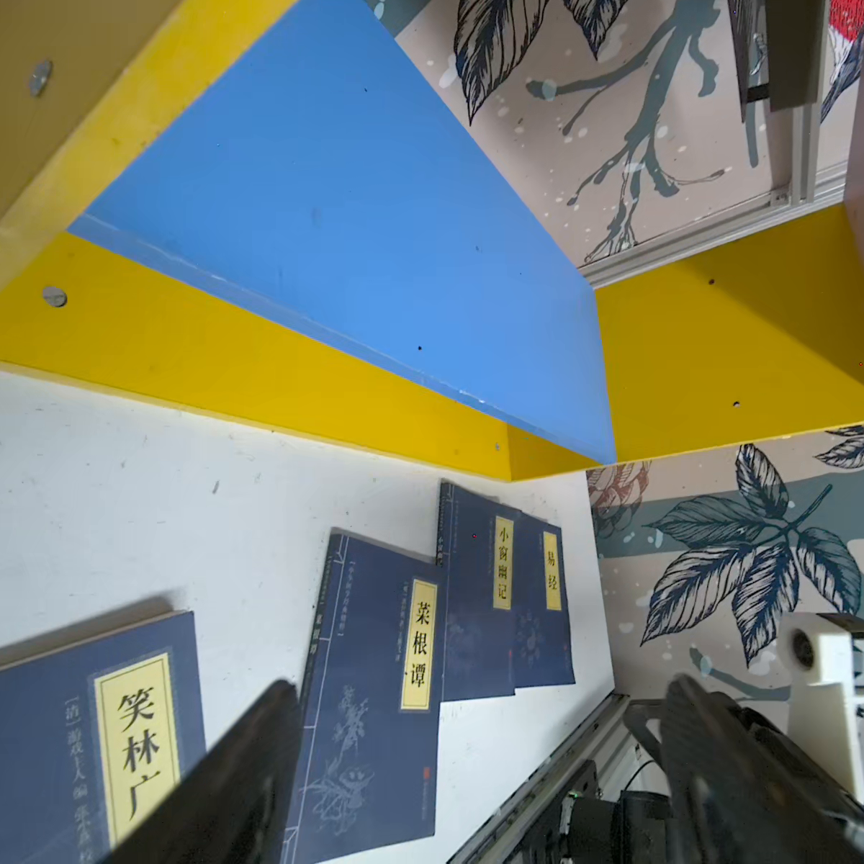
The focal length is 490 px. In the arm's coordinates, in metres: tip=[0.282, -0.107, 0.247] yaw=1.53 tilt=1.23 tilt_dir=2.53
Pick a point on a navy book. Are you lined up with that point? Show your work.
Navy book: pixel (24, 763)
Where the gripper would land if lowered straight down: (27, 690)
Offset right in the picture ≈ 0.007 m
Offset up in the picture ≈ -0.025 m
Picture right, in the arm's axes = (cos(yaw), sin(yaw)) = (cos(1.53), sin(1.53)) = (0.041, 0.999)
Picture up, in the arm's axes = (-sin(yaw), cos(yaw)) = (-0.999, 0.041)
Move = offset right × picture right + offset up × picture up = 0.007 × (0.041, 0.999) + (-0.025) × (-0.999, 0.041) = (0.025, 0.006) m
Goal = tip + move = (0.282, -0.107) + (0.025, 0.006) = (0.307, -0.101) m
Length of the move = √(0.025² + 0.006²) = 0.026 m
Lined up (within 0.02 m)? 0.026 ≥ 0.02, so no
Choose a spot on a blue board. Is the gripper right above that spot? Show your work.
Blue board: pixel (317, 196)
Where the gripper would land if lowered straight down: (27, 690)
Offset right in the picture ≈ 0.002 m
Offset up in the picture ≈ 0.181 m
Picture right, in the arm's axes = (cos(yaw), sin(yaw)) = (cos(1.53), sin(1.53)) = (0.041, 0.999)
Picture up, in the arm's axes = (-sin(yaw), cos(yaw)) = (-0.999, 0.041)
Move = offset right × picture right + offset up × picture up = 0.002 × (0.041, 0.999) + 0.181 × (-0.999, 0.041) = (-0.181, 0.009) m
Goal = tip + move = (0.282, -0.107) + (-0.181, 0.009) = (0.101, -0.098) m
Length of the move = √((-0.181)² + 0.009²) = 0.181 m
Lined up (within 0.02 m)? 0.181 ≥ 0.02, so no
